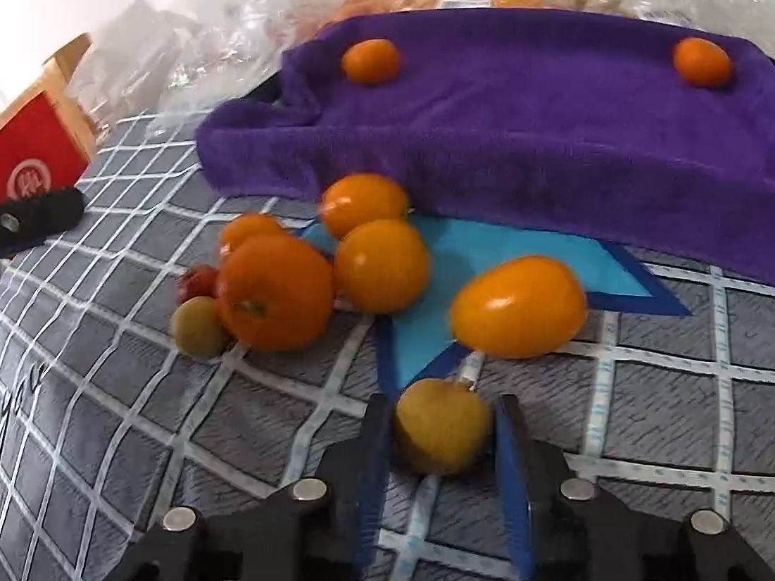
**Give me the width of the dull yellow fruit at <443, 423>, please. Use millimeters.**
25 mm

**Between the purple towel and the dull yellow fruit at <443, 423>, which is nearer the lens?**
The dull yellow fruit

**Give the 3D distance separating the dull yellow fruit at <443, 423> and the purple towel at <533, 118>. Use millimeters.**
178 mm

